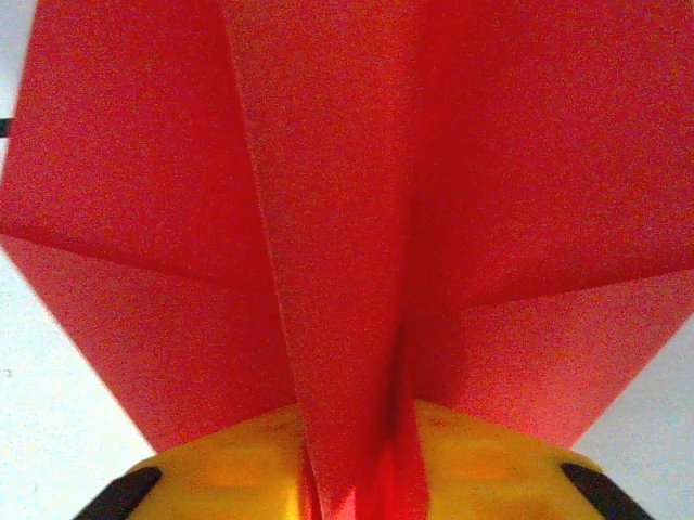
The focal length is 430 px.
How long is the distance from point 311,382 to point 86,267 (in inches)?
2.37

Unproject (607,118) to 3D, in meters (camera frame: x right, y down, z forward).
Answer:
(0.049, -0.027, 0.079)

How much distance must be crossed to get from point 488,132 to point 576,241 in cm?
2.7

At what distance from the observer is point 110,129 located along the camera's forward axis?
0.087 meters

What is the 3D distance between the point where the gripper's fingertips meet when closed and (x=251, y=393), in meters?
0.024

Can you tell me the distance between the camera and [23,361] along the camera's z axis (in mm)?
101

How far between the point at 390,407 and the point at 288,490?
31mm

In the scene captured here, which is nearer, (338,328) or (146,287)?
(338,328)

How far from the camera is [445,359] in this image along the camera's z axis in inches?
3.47

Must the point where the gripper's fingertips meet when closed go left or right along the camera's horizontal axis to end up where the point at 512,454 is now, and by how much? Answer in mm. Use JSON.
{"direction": "right", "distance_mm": 24}

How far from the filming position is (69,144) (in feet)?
0.290

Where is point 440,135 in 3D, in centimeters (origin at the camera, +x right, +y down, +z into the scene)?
(1.8, -2.4, 8.1)

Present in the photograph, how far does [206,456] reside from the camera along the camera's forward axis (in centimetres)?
6.9

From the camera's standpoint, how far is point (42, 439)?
4.08 inches

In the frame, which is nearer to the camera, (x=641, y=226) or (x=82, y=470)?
(x=641, y=226)

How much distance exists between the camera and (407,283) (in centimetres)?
8.7

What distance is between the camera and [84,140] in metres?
0.088

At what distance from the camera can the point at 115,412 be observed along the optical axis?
0.329 feet

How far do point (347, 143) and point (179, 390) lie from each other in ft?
0.217

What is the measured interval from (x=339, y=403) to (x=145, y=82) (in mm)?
71

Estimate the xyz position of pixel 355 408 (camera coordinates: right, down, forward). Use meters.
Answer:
(0.002, 0.026, 0.076)

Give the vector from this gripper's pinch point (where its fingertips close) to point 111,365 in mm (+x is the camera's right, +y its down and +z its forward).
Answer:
(-55, -12, 3)

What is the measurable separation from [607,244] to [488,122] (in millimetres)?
33
